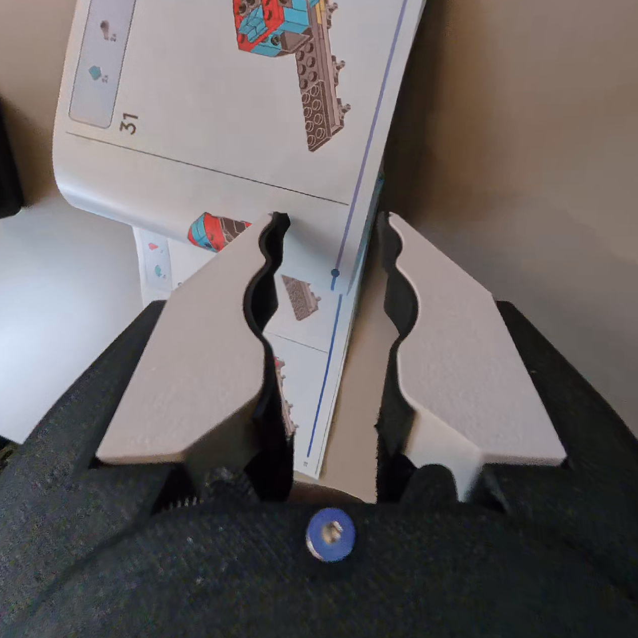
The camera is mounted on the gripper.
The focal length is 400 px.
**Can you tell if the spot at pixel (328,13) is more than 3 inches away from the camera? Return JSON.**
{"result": true}

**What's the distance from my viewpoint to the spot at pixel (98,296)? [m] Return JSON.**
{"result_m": 0.268}

